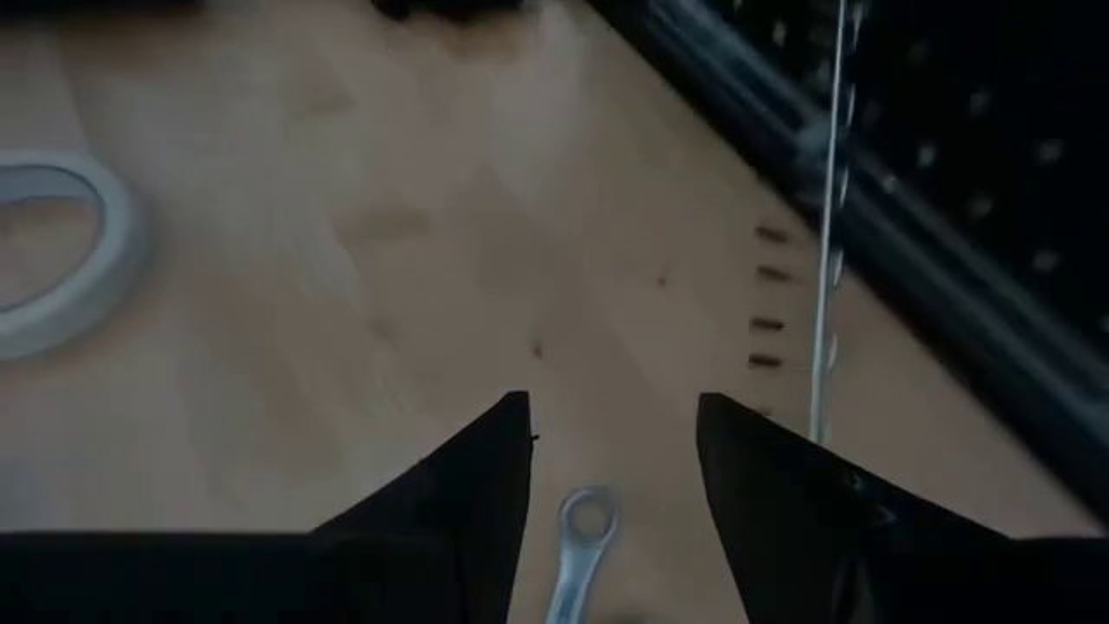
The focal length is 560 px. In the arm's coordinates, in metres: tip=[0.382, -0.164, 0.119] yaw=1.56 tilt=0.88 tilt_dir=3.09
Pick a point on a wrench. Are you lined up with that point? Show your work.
Wrench: pixel (581, 548)
Going straight down, the gripper lands at: (567, 523)
Error right in the picture ≈ 0.005 m
Error up in the picture ≈ -0.009 m
Picture right, in the arm's axes = (cos(yaw), sin(yaw)) = (cos(1.56), sin(1.56)) = (0.011, 1.000)
Picture up, in the arm's axes = (-sin(yaw), cos(yaw)) = (-1.000, 0.011)
Move = error right × picture right + error up × picture up = 0.005 × (0.011, 1.000) + (-0.009) × (-1.000, 0.011) = (0.009, 0.005) m
Target = tip + move = (0.382, -0.164) + (0.009, 0.005) = (0.391, -0.159) m
Length of the move = √(0.009² + 0.005²) = 0.010 m
Lined up (within 0.02 m)? 0.010 < 0.02, so yes
